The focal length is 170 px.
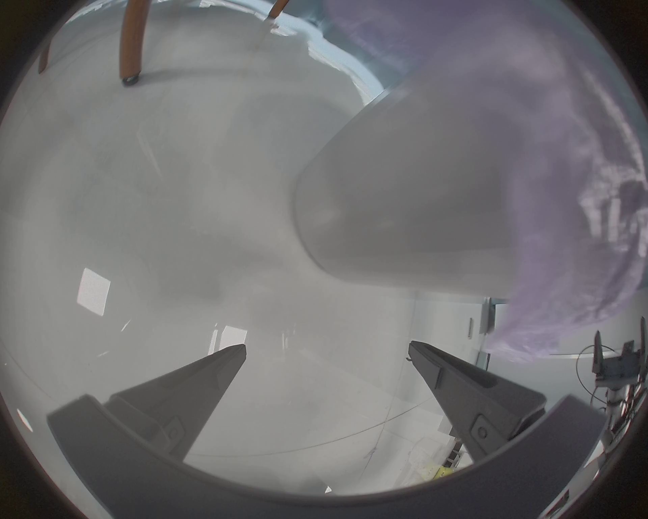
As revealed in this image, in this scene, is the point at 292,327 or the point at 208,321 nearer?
the point at 208,321

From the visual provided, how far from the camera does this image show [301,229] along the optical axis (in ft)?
0.651

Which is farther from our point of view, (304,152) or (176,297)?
(304,152)

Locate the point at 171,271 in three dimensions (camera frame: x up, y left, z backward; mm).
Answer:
(-9, 131, -120)

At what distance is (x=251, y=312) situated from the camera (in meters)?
0.158

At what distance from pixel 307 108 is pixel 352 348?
0.374 meters

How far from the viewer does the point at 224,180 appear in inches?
6.01

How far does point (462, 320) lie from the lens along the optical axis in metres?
0.644

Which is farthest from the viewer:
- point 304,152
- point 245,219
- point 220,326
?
point 304,152

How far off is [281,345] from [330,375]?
0.086m

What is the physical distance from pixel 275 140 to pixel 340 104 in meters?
0.202

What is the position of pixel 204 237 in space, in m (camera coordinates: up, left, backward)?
(0.021, 0.109, -0.139)

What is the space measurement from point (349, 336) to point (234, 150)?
271 mm

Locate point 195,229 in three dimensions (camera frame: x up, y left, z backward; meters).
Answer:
(0.028, 0.116, -0.135)

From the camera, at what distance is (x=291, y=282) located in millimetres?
188

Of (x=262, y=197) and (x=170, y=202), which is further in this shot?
(x=262, y=197)

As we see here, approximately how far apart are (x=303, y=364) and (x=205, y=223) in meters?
0.182

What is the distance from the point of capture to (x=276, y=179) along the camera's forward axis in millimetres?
188

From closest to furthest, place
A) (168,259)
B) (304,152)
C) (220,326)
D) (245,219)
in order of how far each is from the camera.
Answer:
(168,259) → (220,326) → (245,219) → (304,152)

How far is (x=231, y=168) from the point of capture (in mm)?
157

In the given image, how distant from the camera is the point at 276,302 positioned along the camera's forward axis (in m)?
0.175

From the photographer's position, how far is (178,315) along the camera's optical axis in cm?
11.9

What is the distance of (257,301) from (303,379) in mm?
108
